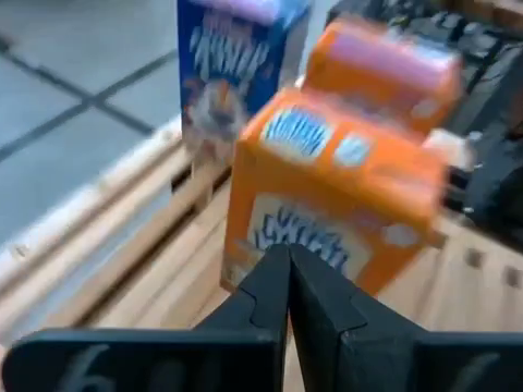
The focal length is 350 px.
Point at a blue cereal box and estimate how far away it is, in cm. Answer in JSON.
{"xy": [242, 36], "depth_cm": 20.4}
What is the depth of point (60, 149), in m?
1.652
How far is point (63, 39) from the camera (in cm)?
229.6
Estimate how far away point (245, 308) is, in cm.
6.4
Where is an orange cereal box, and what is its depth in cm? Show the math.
Pixel: (337, 180)
Opposite edges: (232, 185), (439, 209)
Apparent size = √((439 - 232)² + (209 - 185)²) = 208 px
Real size ≈ 8.9 cm
Depth = focal length · real size / apparent size = 350 · 8.9 / 208 = 15.0 cm
